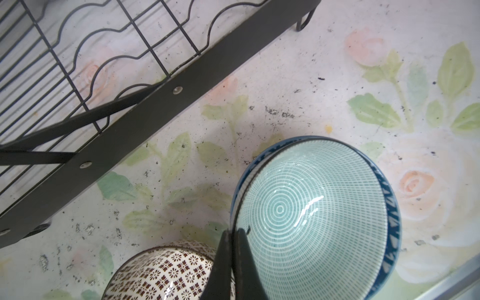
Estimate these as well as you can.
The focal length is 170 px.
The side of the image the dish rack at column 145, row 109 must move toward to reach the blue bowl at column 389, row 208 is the right.
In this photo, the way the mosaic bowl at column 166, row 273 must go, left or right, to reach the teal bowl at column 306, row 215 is right.
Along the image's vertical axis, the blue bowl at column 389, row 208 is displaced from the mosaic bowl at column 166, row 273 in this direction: up.
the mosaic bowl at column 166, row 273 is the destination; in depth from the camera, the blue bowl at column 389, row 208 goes farther
